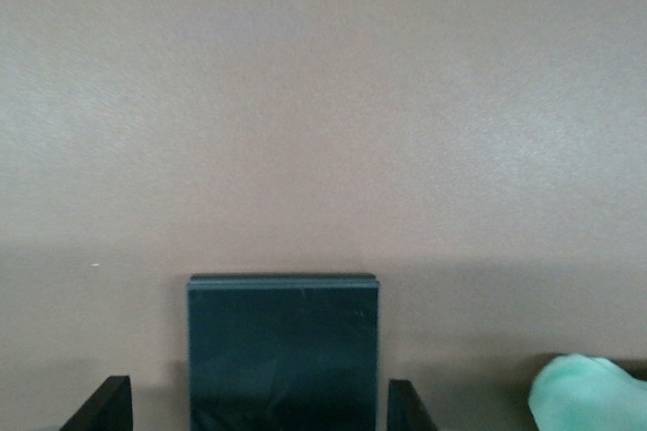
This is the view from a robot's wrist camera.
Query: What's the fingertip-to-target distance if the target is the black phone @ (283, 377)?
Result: 0.9 centimetres
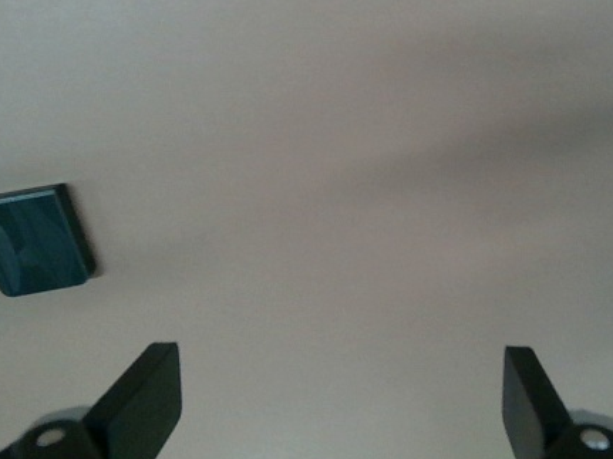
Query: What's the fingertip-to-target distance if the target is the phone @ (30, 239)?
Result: 37.4 centimetres
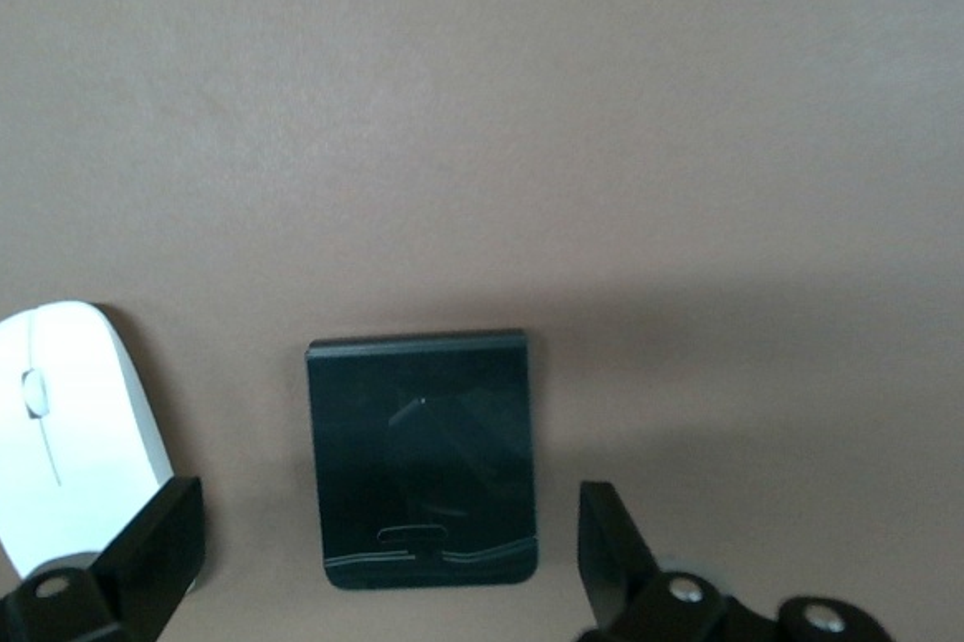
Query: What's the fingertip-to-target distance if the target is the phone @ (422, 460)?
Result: 4.5 centimetres
